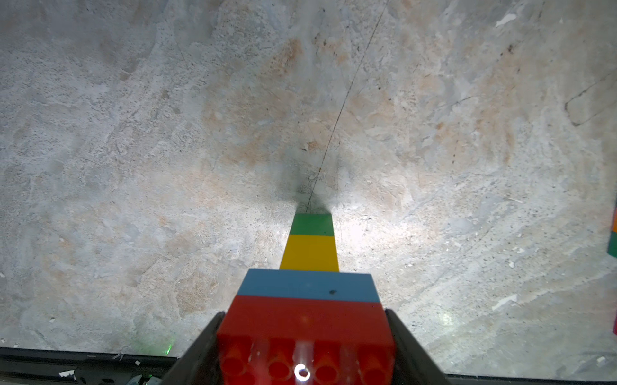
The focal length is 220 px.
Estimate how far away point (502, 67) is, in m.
0.142
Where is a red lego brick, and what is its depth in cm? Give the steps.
Position in the image: (275, 334)
Opposite edges: (218, 340), (393, 340)
Size in the image = 393 − 218 = 175 px
Actual size ≈ 6.2 cm
Distance from the camera = focal length × actual size / size in the image = 220 × 6.2 / 175 = 7.8 cm
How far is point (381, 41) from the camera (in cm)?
14.5
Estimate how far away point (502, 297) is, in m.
0.189
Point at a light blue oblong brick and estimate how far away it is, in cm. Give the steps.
Position in the image: (279, 284)
Opposite edges: (243, 281), (375, 288)
Size in the image = √((375 − 243)² + (288 − 281)²) = 132 px
Actual size ≈ 6.2 cm
Distance from the camera = focal length × actual size / size in the image = 220 × 6.2 / 132 = 10.3 cm
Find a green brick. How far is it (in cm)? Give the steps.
Position in the image: (309, 223)
Opposite edges: (292, 223), (333, 225)
Size in the image = √((333 − 292)² + (225 − 223)²) = 41 px
Actual size ≈ 3.1 cm
Distance from the camera = focal length × actual size / size in the image = 220 × 3.1 / 41 = 16.6 cm
